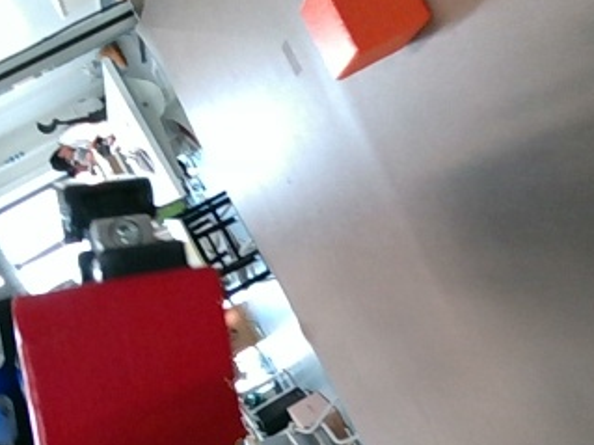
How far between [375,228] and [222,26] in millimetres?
294

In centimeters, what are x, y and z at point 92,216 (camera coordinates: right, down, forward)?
(-9.0, -0.2, 31.6)

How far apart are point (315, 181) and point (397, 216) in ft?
0.587

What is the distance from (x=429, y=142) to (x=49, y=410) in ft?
1.071

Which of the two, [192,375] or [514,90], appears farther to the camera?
[514,90]

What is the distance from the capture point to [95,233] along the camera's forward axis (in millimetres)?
291

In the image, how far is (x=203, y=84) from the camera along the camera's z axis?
1.030m

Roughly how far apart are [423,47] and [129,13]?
92.8cm

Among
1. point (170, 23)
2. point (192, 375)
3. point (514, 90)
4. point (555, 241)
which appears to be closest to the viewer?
point (192, 375)

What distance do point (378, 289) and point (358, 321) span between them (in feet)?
0.484

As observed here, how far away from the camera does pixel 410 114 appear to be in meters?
0.492

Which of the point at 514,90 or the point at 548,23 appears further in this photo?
the point at 514,90

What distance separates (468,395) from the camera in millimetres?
654

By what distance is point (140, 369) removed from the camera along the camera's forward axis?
0.245m

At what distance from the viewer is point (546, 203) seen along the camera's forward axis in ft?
1.286

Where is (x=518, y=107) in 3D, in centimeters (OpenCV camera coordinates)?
(11.2, -5.7, 37.5)

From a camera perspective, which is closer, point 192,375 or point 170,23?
point 192,375

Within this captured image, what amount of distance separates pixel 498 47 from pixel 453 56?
0.044 metres

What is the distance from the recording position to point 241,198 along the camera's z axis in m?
1.201

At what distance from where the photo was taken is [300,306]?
1.182 metres

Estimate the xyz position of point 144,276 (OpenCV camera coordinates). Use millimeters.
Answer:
(-54, 19, 252)

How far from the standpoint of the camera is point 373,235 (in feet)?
2.242

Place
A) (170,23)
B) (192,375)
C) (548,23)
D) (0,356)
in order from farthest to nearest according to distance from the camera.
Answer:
(170,23), (548,23), (0,356), (192,375)
